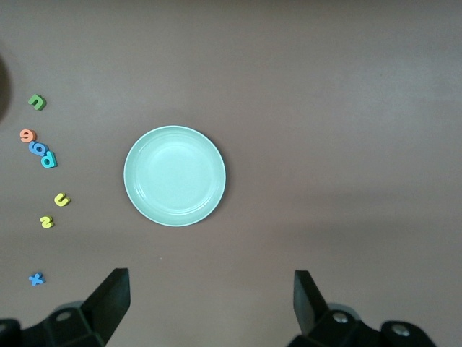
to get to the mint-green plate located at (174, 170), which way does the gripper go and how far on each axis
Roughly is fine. Left by 103 mm, up by 22 mm and forward by 405 mm.
